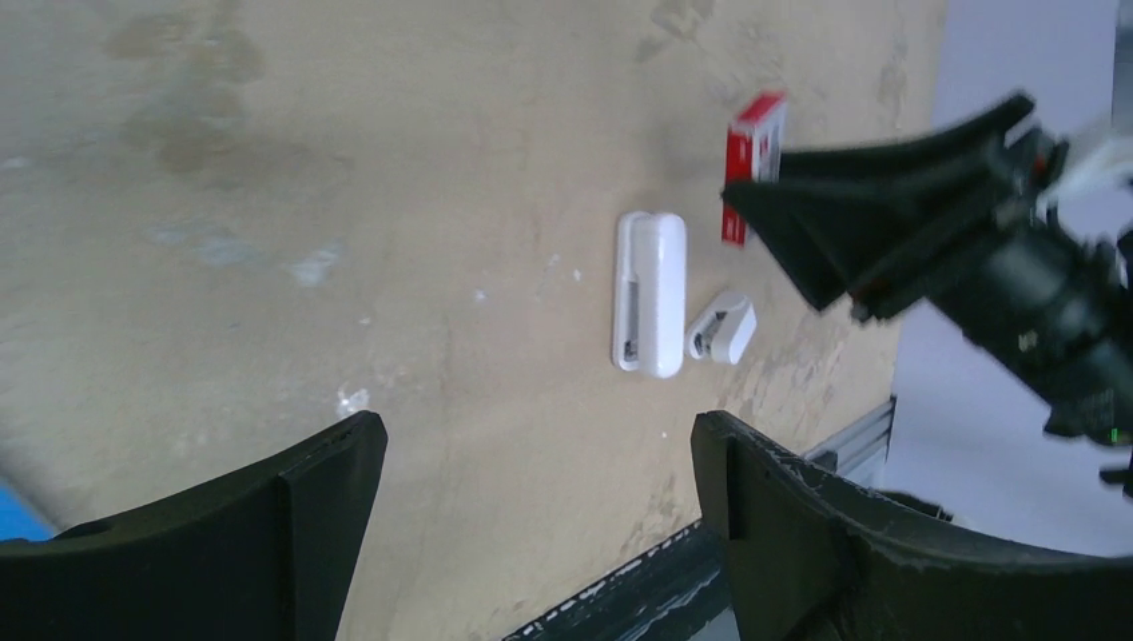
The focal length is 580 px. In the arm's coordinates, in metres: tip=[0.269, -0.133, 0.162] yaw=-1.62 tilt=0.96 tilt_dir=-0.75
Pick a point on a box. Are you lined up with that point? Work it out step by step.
Box: at (756, 127)
Where the gripper would land if lowered straight down: (329, 341)
Gap right in the picture ≈ 0.169 m
Gap up in the picture ≈ 0.100 m
Picture right, in the arm's axes = (cos(yaw), sin(yaw)) = (cos(-1.62), sin(-1.62)) = (-0.049, -0.999)
Picture up, in the arm's axes = (-sin(yaw), cos(yaw)) = (0.999, -0.049)
Move = gap right * picture right + gap up * picture up = 0.169 * (-0.049, -0.999) + 0.100 * (0.999, -0.049) = (0.092, -0.174) m
Goal = tip + move = (0.269, -0.133) + (0.092, -0.174) = (0.361, -0.307) m
Length of the move = sqrt(0.092^2 + (-0.174)^2) = 0.197 m
Lined up (within 0.02 m)? 0.197 >= 0.02, so no
